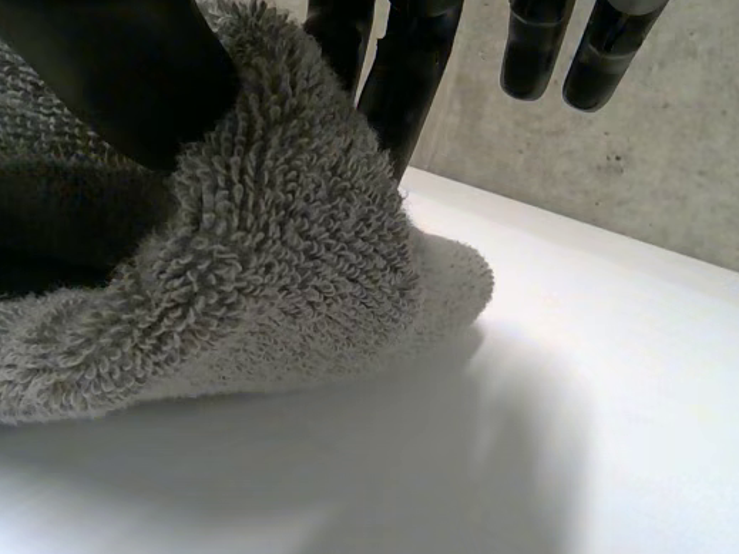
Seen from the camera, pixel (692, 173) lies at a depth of 585 millimetres.
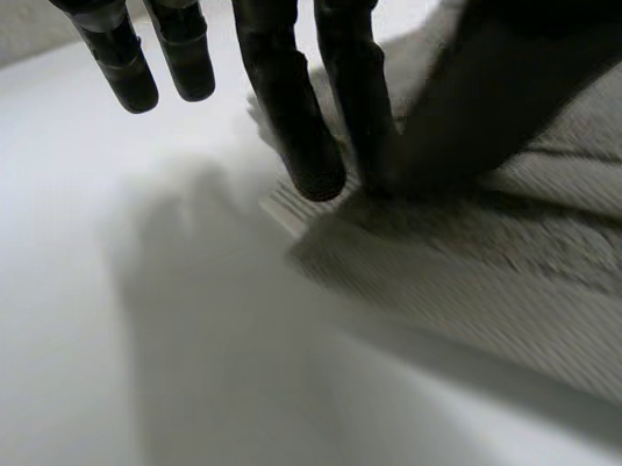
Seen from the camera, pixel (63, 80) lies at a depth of 411 millimetres.
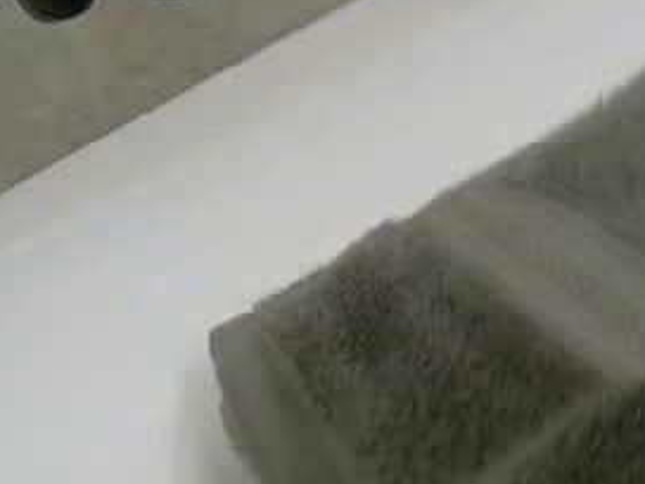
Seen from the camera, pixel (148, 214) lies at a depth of 479 millimetres.
